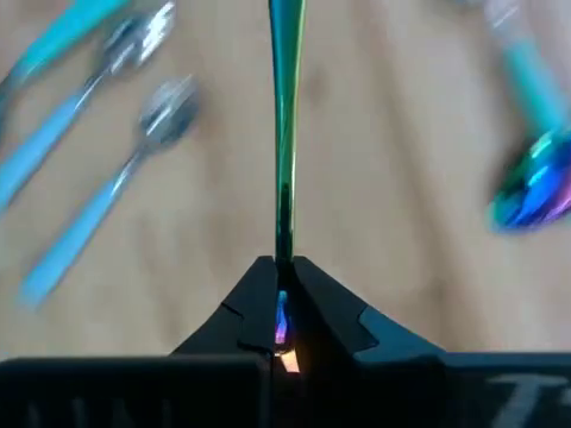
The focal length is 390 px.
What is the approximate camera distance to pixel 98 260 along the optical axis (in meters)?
0.23

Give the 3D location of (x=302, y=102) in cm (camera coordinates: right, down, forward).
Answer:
(1.0, -6.6, 23.3)

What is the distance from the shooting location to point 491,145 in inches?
9.53

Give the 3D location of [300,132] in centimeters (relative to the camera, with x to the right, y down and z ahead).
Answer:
(0.8, -4.9, 23.4)

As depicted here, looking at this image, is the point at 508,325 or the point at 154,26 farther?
the point at 508,325

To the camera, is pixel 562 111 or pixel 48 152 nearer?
pixel 48 152

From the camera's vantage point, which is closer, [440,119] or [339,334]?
[339,334]

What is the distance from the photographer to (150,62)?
22.5 cm

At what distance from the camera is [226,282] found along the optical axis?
233 mm

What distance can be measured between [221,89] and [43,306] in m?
0.17

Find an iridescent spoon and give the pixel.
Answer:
[284,131]

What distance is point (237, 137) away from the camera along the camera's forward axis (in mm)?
231

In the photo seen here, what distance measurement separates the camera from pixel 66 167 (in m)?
0.22

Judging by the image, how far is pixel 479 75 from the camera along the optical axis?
9.46 inches

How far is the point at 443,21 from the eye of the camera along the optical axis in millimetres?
238

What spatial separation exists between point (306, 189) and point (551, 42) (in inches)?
6.74

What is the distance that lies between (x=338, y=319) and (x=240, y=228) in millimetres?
166

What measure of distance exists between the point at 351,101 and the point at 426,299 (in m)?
0.13
